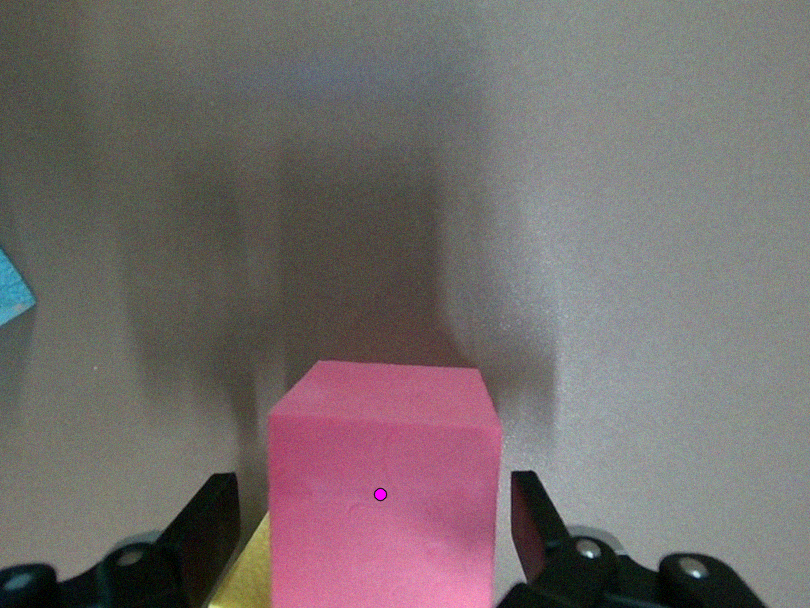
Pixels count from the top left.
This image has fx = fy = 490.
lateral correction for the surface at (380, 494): right: 3 millimeters
